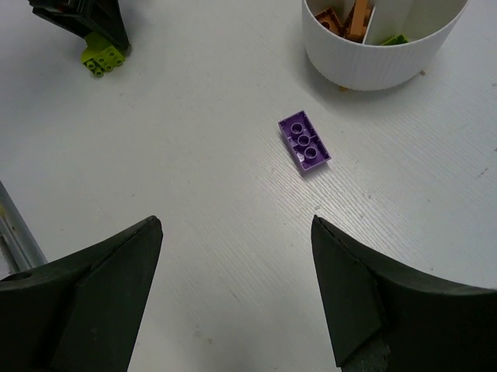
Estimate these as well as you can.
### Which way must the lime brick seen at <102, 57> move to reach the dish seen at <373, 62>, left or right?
right

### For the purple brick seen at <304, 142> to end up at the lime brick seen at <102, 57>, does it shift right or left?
left

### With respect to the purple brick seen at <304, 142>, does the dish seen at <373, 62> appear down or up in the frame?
up

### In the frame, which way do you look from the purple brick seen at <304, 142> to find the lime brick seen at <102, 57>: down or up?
up

